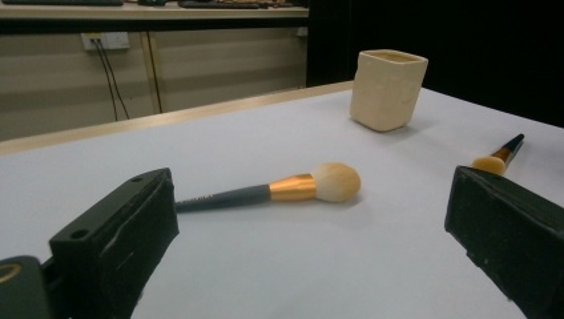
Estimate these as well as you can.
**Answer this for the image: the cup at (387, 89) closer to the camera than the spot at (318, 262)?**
no

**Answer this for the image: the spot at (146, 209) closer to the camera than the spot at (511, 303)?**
yes

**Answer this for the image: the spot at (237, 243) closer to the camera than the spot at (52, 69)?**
yes

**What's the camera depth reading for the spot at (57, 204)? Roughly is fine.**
275 mm

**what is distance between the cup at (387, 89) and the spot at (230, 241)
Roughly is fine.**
308 mm

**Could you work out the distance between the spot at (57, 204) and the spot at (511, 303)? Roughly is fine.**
393 mm

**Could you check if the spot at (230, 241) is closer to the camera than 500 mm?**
yes

